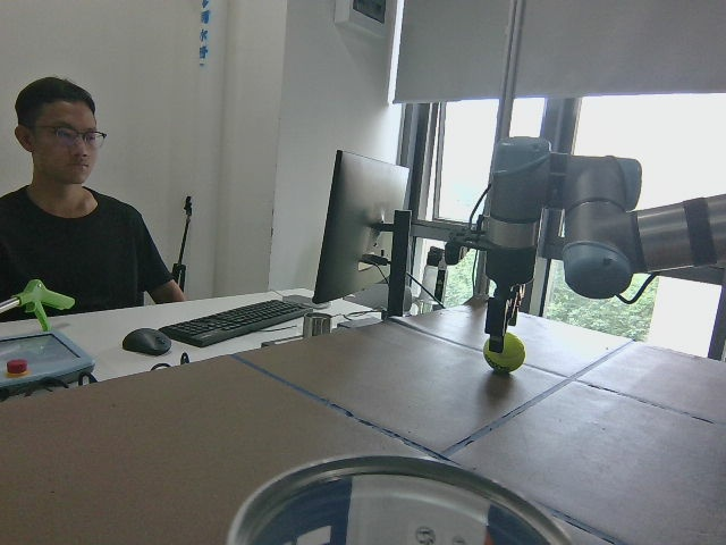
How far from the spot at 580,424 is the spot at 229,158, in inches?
approximately 88.3 in

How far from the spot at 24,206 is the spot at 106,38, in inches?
approximately 54.4 in

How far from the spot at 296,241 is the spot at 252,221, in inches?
approximately 9.2 in

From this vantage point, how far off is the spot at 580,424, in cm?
approximately 70.0 cm

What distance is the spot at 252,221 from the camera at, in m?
approximately 2.543 m

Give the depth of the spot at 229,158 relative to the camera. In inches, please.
approximately 101.7 in

